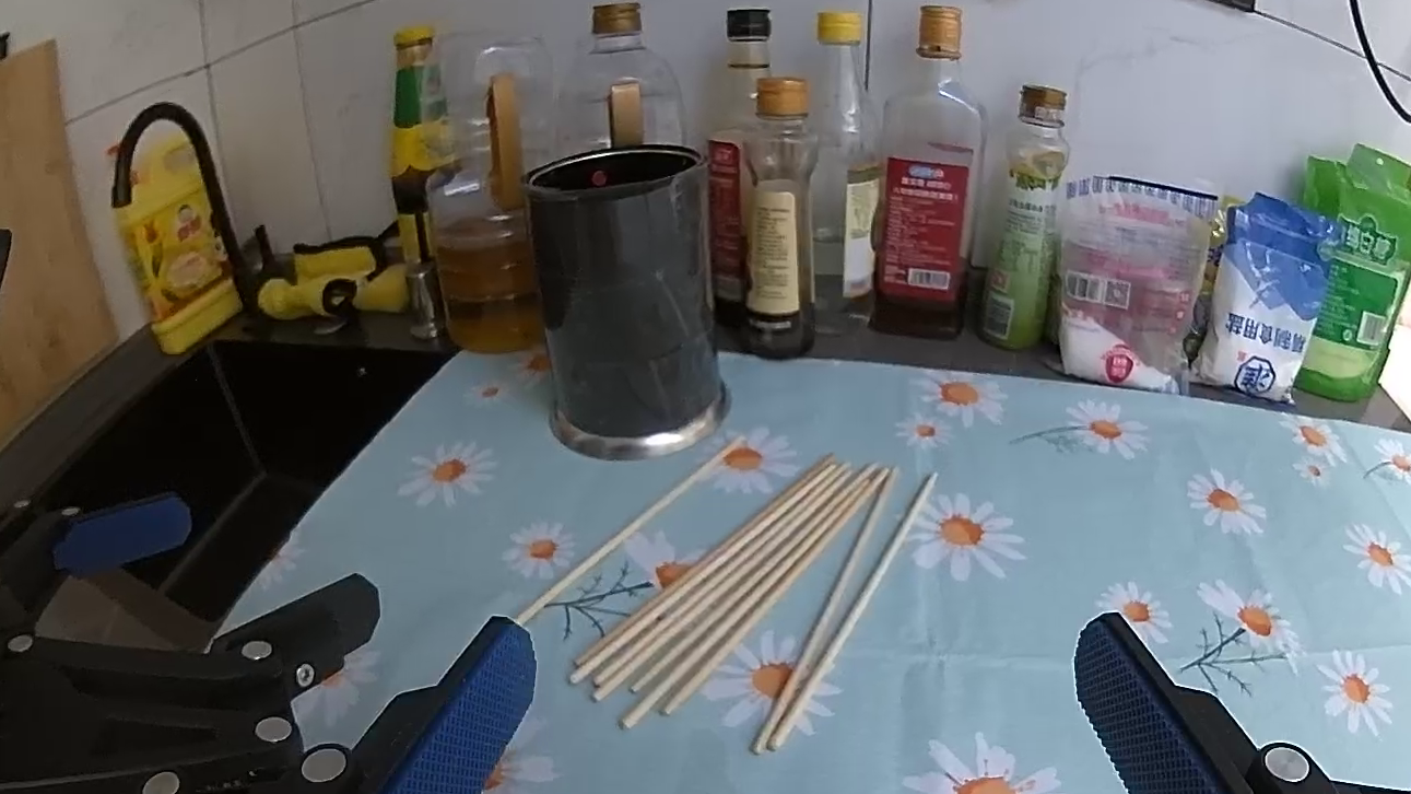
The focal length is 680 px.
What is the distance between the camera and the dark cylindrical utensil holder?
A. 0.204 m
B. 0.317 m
B
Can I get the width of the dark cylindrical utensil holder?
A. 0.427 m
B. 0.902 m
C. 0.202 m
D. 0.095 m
D
